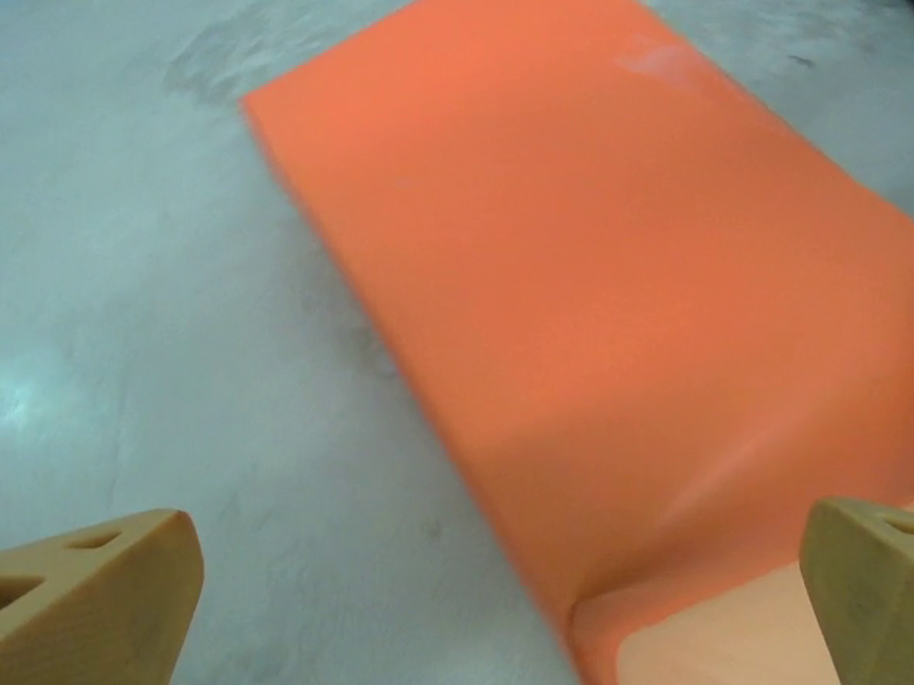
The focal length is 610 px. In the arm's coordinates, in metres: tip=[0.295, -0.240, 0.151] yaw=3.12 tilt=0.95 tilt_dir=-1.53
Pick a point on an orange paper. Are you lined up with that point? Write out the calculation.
Orange paper: at (666, 335)
Going straight down, the gripper lands at: (514, 567)
Error right in the picture ≈ 0.044 m
Error up in the picture ≈ 0.060 m
Picture right, in the arm's axes = (cos(yaw), sin(yaw)) = (cos(3.12), sin(3.12)) = (-1.000, 0.022)
Picture up, in the arm's axes = (-sin(yaw), cos(yaw)) = (-0.022, -1.000)
Move = error right · picture right + error up · picture up = 0.044 · (-1.000, 0.022) + 0.060 · (-0.022, -1.000) = (-0.045, -0.059) m
New position = tip + move = (0.295, -0.240) + (-0.045, -0.059) = (0.250, -0.299) m
Distance to move = √((-0.045)² + (-0.059)²) = 0.074 m
Lined up (within 0.02 m)? 0.074 ≥ 0.02, so no
